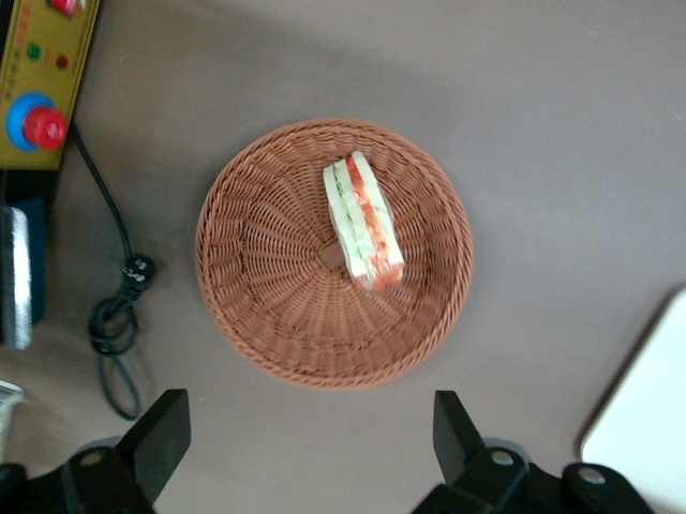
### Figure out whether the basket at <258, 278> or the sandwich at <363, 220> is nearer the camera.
Going with the sandwich.

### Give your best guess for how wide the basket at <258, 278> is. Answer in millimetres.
Somewhere near 292 millimetres.

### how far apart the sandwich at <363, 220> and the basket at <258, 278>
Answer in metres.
About 0.169 metres apart.

